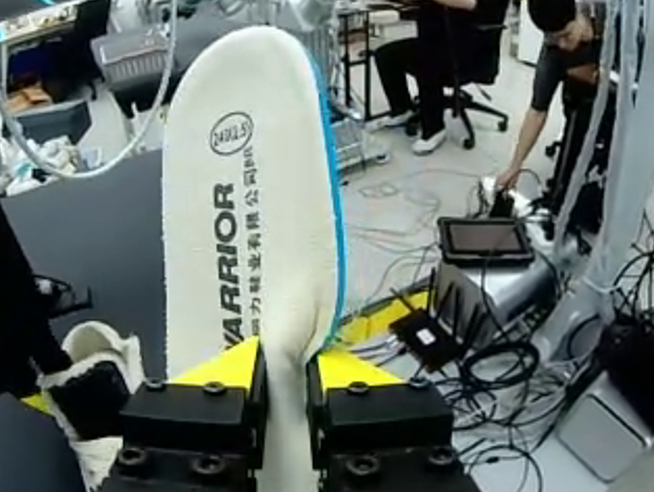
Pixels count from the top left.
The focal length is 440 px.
The distance from the camera to the surface at <448, 190> is 204 cm.
Straight-line distance, the surface at <15, 155> to the surface at <371, 242>: 141 cm.
The direct distance between the surface at <448, 190> and the surface at <121, 174> works out to 163 cm.
Of the surface at <15, 155> and the surface at <371, 242>, the more distant from the viewpoint is the surface at <371, 242>.
Of the two, the surface at <498, 28> and the surface at <521, 478>, the farther is the surface at <498, 28>.
From the viewpoint of this photo, the surface at <353, 84> is 259 cm away.
Judging by eye, the surface at <121, 174> is 74 cm from the camera.
A straight line from the surface at <498, 28> to the surface at <521, 478> would be 212 cm long.
